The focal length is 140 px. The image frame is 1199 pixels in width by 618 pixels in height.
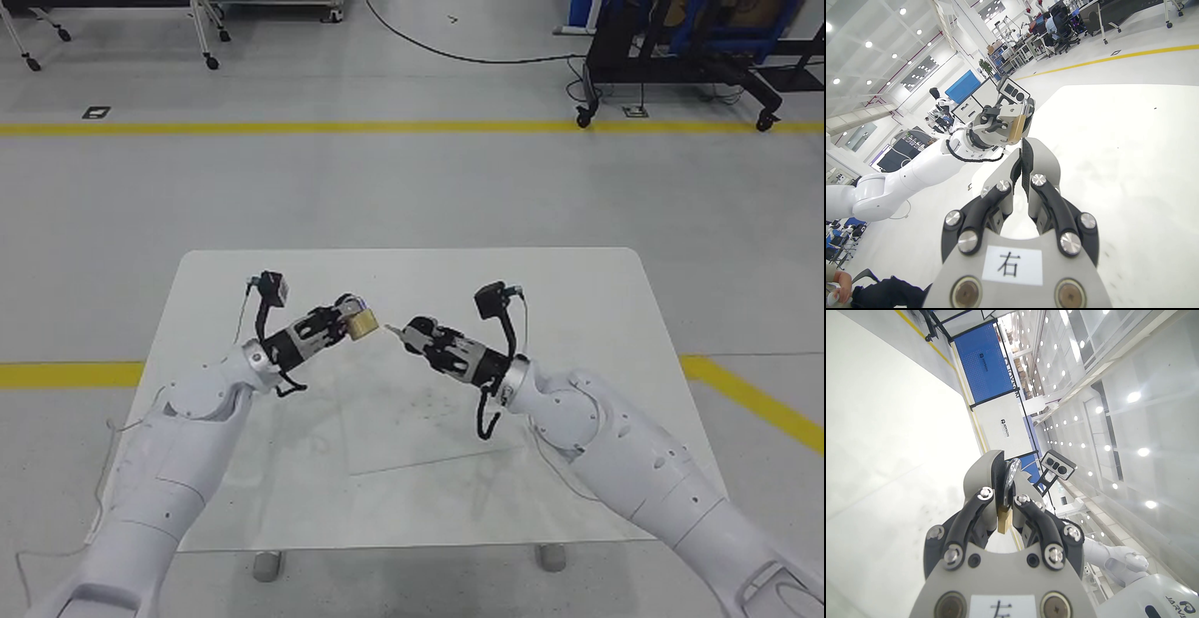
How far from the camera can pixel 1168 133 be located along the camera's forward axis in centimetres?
22.6

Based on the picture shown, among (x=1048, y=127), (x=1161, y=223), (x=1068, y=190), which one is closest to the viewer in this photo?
(x=1161, y=223)

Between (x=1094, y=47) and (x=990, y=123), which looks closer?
(x=990, y=123)

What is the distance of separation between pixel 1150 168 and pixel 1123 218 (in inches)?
3.60

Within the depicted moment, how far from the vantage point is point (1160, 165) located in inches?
8.11

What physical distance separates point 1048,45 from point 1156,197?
15.727ft

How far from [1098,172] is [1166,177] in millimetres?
97

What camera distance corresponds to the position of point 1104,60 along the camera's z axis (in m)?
1.99

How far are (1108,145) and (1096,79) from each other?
1.97 metres

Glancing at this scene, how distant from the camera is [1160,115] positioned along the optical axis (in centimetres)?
25.4

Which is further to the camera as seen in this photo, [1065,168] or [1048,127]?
[1048,127]

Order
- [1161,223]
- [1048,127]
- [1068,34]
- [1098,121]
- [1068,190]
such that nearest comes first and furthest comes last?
[1161,223], [1068,190], [1098,121], [1048,127], [1068,34]

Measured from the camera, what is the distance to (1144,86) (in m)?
0.32

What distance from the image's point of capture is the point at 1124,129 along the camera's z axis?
28.7 centimetres

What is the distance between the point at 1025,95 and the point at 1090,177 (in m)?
0.21

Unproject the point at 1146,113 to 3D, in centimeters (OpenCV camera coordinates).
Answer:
(26.9, -6.8, 27.5)

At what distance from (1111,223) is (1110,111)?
0.863ft

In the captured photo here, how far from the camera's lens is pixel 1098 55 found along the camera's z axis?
2222mm

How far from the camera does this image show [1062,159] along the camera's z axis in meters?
0.35

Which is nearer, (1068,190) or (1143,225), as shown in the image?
(1143,225)

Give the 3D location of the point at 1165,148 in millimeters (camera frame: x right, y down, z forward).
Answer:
(245, 3, 215)

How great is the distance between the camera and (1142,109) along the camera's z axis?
0.29m

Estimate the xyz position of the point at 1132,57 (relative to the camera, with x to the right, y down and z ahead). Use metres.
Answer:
(1.423, -1.095, 1.610)
